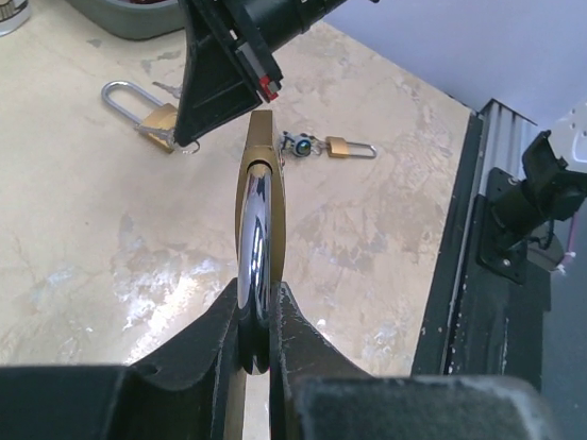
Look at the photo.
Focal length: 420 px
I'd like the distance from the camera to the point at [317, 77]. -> Around 64.9cm.
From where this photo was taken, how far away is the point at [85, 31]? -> Around 53.2cm.
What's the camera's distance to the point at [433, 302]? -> Around 49.6cm.
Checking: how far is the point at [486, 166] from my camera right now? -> Around 67.1cm.
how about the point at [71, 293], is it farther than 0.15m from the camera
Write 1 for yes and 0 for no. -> 1
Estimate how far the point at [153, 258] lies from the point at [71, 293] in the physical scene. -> Around 7.8cm.
